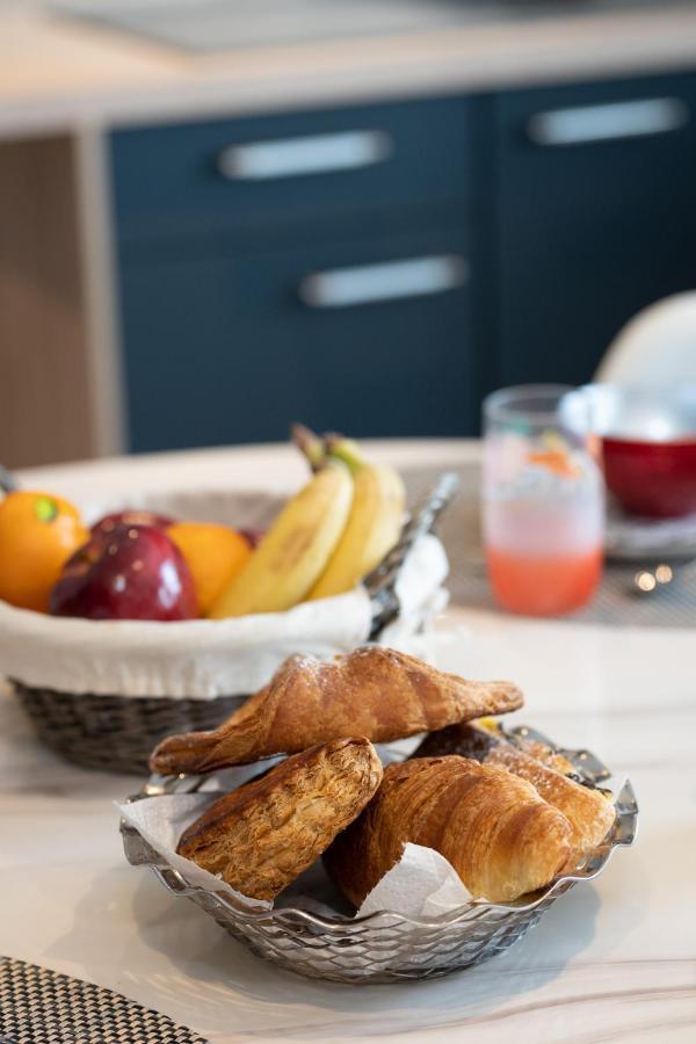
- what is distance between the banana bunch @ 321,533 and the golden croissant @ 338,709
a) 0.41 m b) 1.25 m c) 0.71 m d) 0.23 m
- d
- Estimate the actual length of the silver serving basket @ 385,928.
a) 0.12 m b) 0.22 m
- b
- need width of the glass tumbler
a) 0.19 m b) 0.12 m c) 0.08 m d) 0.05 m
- c
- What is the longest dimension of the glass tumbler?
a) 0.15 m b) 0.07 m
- a
